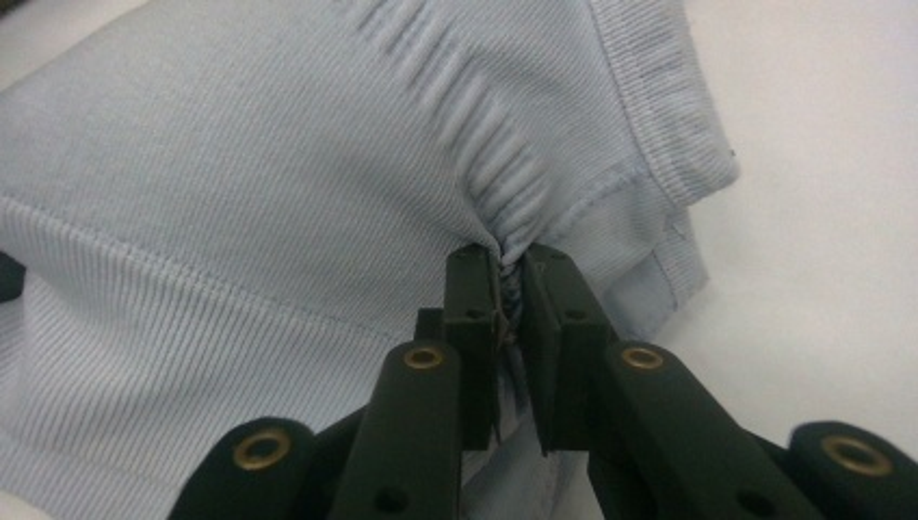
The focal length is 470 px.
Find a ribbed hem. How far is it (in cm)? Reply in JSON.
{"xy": [641, 27], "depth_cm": 10.1}
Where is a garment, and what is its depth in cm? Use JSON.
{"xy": [263, 150], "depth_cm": 8.9}
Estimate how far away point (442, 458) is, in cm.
5.2
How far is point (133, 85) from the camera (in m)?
0.106
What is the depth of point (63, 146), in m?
0.107
